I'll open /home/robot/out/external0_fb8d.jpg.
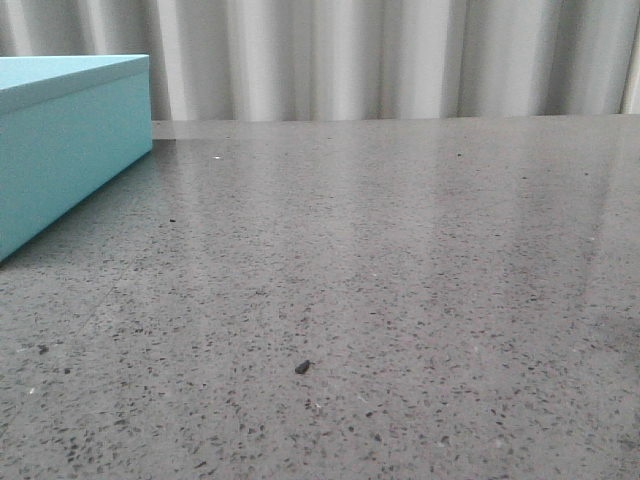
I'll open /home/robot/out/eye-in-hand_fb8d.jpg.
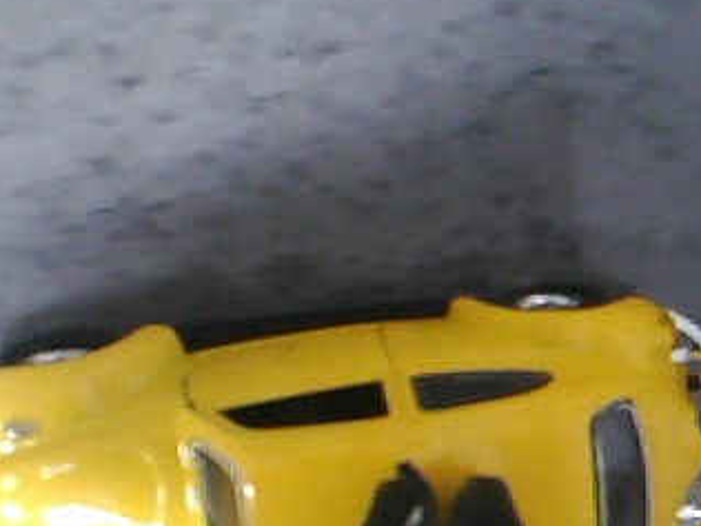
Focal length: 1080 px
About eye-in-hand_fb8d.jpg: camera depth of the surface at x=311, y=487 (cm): 12
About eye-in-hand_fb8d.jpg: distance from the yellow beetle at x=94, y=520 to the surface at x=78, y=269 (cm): 4
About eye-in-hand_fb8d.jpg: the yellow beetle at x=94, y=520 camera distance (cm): 13
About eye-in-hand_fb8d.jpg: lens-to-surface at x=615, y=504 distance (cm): 13
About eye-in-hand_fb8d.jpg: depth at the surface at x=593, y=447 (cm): 13
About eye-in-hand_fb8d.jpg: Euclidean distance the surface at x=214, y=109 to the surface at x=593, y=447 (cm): 7
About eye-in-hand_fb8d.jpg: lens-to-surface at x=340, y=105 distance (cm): 16
